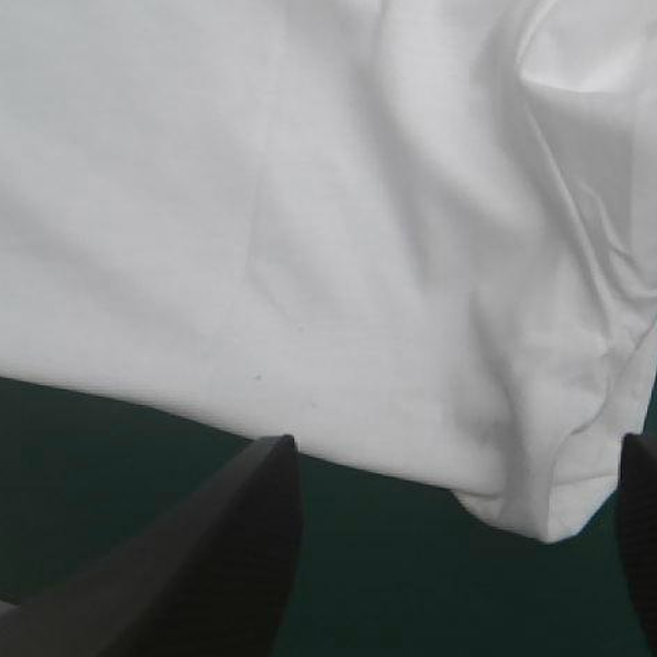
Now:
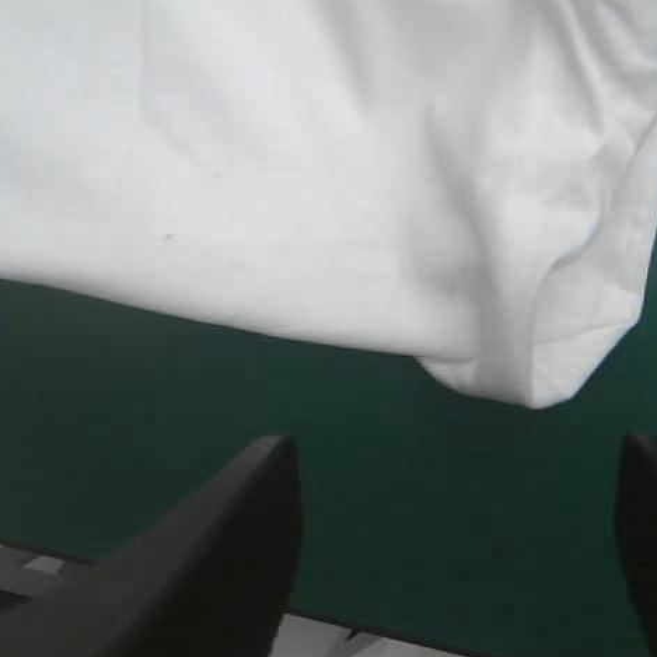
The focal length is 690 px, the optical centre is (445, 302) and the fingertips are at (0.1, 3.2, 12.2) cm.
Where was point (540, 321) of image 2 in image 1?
[556, 473]
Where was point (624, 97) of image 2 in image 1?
[628, 312]
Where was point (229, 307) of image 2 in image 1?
[302, 438]
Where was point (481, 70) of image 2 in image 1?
[518, 274]
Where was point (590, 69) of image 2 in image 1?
[603, 292]
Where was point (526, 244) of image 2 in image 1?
[549, 418]
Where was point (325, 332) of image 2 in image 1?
[380, 464]
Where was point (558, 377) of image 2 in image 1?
[567, 517]
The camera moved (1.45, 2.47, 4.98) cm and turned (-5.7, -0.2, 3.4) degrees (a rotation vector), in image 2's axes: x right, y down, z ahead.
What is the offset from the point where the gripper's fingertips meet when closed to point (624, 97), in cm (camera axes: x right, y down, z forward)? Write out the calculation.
Match in image 1: (628, 312)
Lens distortion: small
With the camera's turn undone = (628, 312) rotated by (5.7, 0.2, -3.4) degrees = (630, 232)
Shift in y = 232 - 97 = 135 px
Pixels from centre = 232 - 302 = -70 px
Depth = (focal length * move down - pixels from centre * move ahead) / shift = (690 * 2.47 - (-70) * 4.98) / 135 = (1704.3 - (-348.6)) / 135 = 2052.9 / 135 = 15.2 cm
Right of the camera = (x - centre x) * depth / focal length = (624 - 445) * 15.2 / 690 = 3.9 cm
Down from the camera = (y - centre y) * depth / focal length = (97 - 302) * 15.2 / 690 = -4.5 cm
Offset = (right, down, depth) - fingertips = (3.9, -4.5, 15.2) - (0.1, 3.2, 12.2) = (3.8, -7.7, 3.0) cm
Between the fingers? no
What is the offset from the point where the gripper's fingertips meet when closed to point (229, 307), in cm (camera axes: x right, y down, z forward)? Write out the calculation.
Match in image 1: (302, 438)
Lens distortion: small
With the camera's turn undone = (302, 438) rotated by (5.7, 0.2, -3.4) degrees = (313, 376)
Shift in x = 313 - 229 = 84 px
Pixels from centre = 313 - 445 = -132 px
Depth = (focal length * move right - pixels from centre * move ahead) / shift = (690 * 1.45 - (-132) * 4.98) / 84 = (1000.5 - (-657.36)) / 84 = 1657.86 / 84 = 19.7 cm
Right of the camera = (x - centre x) * depth / focal length = (229 - 445) * 19.7 / 690 = -6.2 cm
Down from the camera = (y - centre y) * depth / focal length = (307 - 302) * 19.7 / 690 = 0.1 cm
Offset = (right, down, depth) - fingertips = (-6.2, 0.1, 19.7) - (0.1, 3.2, 12.2) = (-6.3, -3.1, 7.5) cm
Between the fingers? no
